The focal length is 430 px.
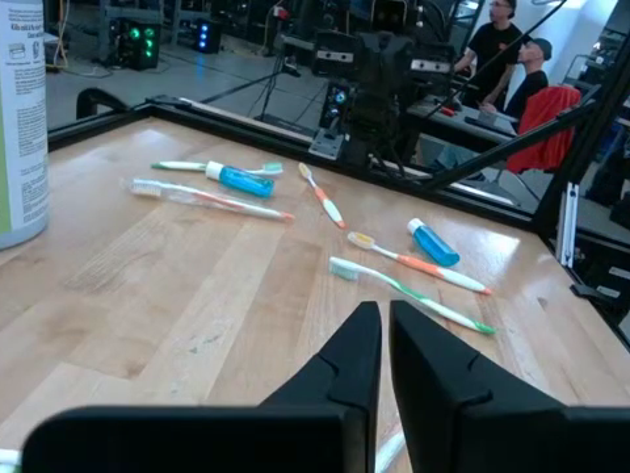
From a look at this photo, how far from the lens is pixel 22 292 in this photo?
326mm

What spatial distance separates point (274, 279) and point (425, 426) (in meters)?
0.35

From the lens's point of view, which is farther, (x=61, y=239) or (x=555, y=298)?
(x=555, y=298)

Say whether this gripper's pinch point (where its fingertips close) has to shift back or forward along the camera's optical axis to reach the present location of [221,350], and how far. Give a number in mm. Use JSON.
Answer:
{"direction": "forward", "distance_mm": 217}

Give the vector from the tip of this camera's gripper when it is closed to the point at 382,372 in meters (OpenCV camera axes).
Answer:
(0.039, 0.092, 0.237)

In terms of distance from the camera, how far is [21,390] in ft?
0.85

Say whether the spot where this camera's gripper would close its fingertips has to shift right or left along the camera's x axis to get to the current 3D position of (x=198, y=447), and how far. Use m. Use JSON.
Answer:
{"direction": "left", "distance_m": 0.027}

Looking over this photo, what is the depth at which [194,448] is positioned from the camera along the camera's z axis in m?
0.04

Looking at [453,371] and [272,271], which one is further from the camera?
[272,271]

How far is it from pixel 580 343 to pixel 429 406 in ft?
1.61

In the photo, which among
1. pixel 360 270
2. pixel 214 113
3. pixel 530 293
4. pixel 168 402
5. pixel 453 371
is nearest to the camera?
pixel 453 371

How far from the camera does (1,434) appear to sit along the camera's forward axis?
0.24 m

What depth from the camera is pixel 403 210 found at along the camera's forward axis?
675mm

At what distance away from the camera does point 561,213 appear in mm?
709

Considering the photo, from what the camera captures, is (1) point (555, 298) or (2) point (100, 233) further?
(1) point (555, 298)

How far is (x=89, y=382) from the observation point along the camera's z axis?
10.80 inches

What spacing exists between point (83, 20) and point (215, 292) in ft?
16.84

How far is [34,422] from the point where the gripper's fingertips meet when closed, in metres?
0.24

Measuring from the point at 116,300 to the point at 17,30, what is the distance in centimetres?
19.9

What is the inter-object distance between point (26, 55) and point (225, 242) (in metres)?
0.23

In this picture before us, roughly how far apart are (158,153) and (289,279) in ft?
1.02

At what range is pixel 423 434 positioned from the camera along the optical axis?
7.6cm

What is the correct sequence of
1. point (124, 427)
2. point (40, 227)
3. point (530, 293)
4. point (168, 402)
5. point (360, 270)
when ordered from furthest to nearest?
point (530, 293) > point (360, 270) > point (40, 227) > point (168, 402) > point (124, 427)

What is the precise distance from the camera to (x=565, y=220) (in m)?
0.70

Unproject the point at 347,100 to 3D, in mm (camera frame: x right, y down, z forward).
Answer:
(55, -227, 711)

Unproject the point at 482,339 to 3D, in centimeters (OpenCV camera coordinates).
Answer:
(17.1, 10.5, 42.2)

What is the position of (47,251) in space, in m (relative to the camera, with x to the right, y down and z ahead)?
(-0.226, 0.013, 0.373)
